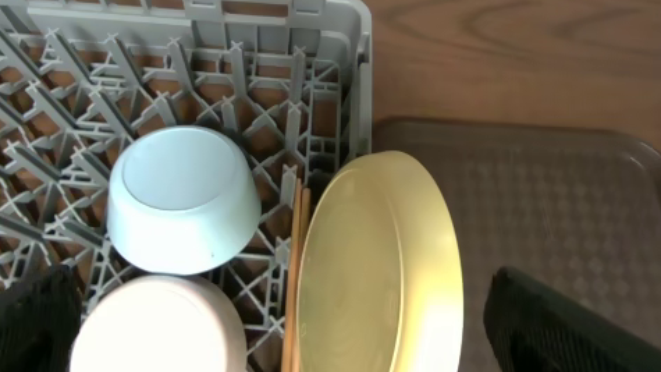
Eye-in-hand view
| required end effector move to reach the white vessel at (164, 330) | Left: 7.1 cm; down: 16.7 cm; forward: 13.1 cm. |
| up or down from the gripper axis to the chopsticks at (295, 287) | Down. |
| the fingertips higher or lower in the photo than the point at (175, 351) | Higher. |
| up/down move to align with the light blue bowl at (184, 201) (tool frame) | Down: 10.1 cm. |
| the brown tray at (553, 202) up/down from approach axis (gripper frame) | Down: 17.1 cm. |
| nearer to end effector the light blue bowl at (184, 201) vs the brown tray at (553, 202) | The light blue bowl. |
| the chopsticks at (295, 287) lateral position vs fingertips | Right: 1.5 cm. |
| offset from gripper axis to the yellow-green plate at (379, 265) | Right: 5.5 cm; down: 9.8 cm. |
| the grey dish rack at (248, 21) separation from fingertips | 36.3 cm. |
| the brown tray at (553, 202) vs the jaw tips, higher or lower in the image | Higher. |
